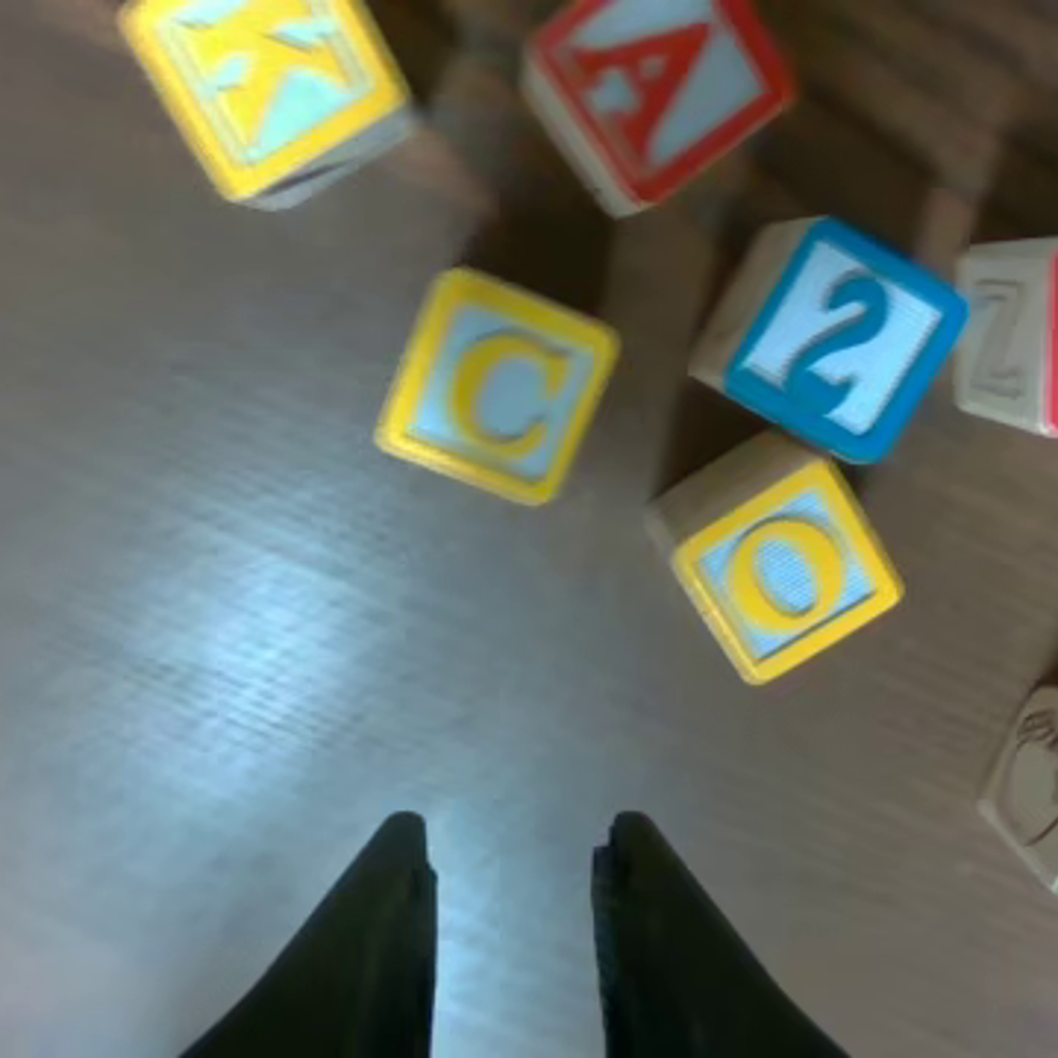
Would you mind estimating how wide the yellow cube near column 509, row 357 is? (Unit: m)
About 0.030m.
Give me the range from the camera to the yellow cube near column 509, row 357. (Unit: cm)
About 14.8cm.
